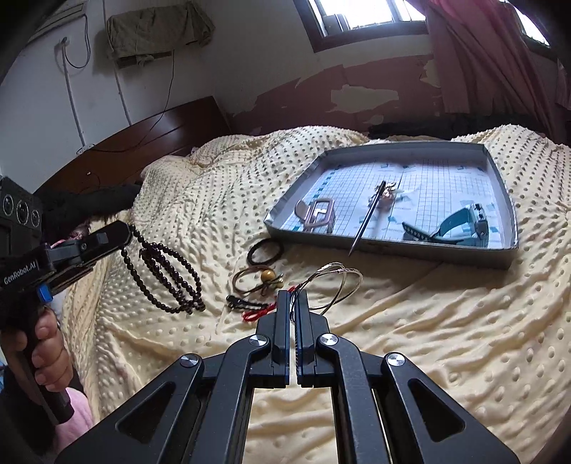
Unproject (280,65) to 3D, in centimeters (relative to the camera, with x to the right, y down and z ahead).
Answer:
(-4.0, -107.3, 102.5)

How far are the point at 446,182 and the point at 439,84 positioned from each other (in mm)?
891

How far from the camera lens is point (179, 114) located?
1180 mm

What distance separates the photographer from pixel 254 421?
0.401ft

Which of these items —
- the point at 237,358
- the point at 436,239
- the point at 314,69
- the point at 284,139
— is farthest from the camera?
the point at 314,69

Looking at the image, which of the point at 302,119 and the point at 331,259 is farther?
the point at 302,119

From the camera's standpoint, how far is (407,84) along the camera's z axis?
74.9cm

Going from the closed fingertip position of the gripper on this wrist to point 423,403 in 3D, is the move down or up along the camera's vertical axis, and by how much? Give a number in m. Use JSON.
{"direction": "down", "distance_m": 0.017}

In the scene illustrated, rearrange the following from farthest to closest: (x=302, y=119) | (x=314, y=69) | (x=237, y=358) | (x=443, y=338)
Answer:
(x=302, y=119) → (x=314, y=69) → (x=443, y=338) → (x=237, y=358)

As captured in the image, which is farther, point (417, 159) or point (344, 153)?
point (344, 153)

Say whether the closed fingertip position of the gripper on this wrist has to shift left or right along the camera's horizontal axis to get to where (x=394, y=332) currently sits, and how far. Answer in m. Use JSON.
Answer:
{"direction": "right", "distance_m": 0.090}

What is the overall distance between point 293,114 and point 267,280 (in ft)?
4.21

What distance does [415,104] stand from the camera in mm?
789

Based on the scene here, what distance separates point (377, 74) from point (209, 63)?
1255mm

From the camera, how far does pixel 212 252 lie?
0.34 metres

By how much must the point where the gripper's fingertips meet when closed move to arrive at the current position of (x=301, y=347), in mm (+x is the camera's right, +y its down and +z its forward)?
(4, 5, -50)

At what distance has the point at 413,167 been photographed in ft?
1.07

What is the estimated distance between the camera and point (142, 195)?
0.69 meters

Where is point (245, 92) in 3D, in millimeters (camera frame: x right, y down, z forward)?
(-294, -1048, 1279)

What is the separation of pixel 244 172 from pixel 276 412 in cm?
54.3

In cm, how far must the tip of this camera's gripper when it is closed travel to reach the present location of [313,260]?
15.2

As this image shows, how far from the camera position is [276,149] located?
1.845ft

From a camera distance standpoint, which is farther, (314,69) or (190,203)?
(314,69)

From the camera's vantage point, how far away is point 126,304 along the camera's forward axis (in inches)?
11.07

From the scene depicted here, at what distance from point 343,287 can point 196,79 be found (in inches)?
70.13

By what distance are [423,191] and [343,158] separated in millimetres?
207

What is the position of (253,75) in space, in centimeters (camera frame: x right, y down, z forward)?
(-22.0, -110.3, 115.0)
